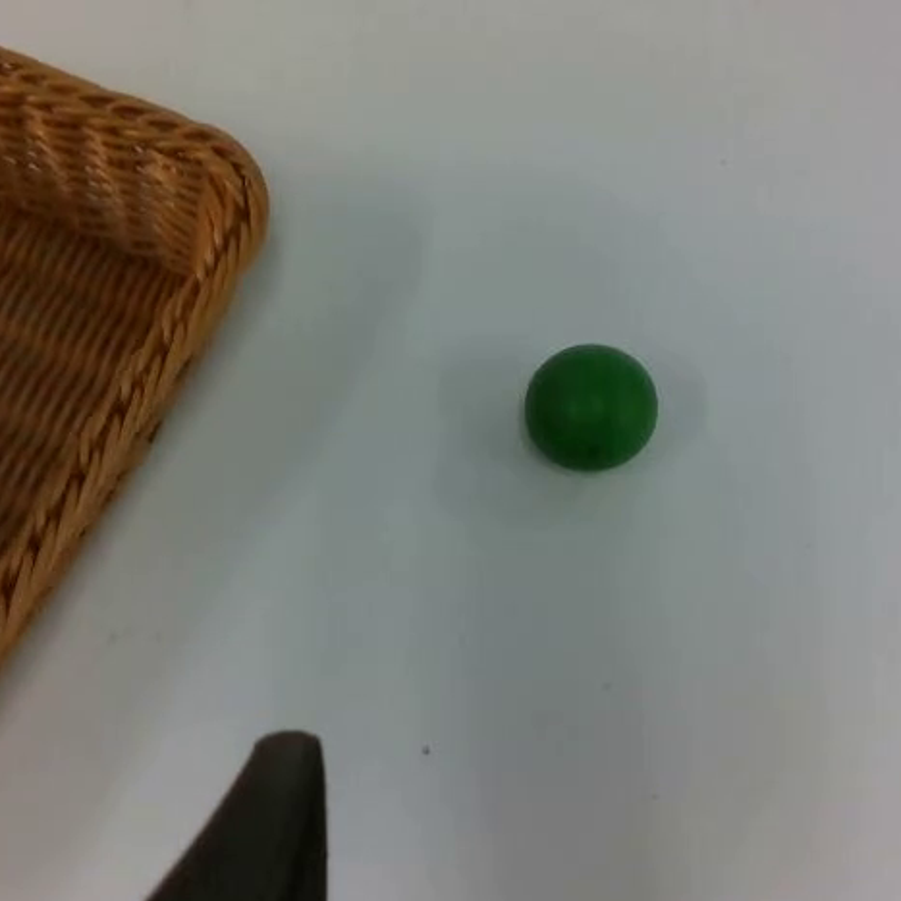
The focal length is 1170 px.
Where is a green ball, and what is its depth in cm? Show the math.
Location: (591, 406)
Edge pixels: (523, 408), (658, 408)
Size in the image = 658 - 523 = 135 px
Physical size ≈ 4.5 cm
Distance = focal length · physical size / size in the image = 1170 · 4.5 / 135 = 39.0 cm
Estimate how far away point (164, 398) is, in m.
0.40
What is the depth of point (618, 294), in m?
0.44
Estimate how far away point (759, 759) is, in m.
0.37
